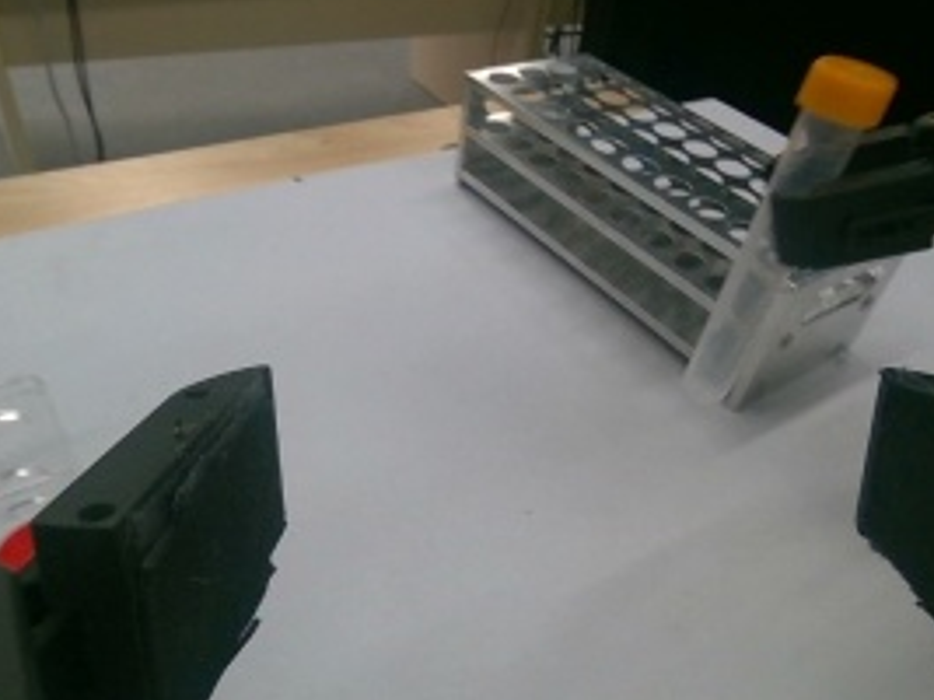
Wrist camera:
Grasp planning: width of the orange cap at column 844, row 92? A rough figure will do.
0.02 m
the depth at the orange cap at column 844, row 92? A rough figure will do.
0.19 m
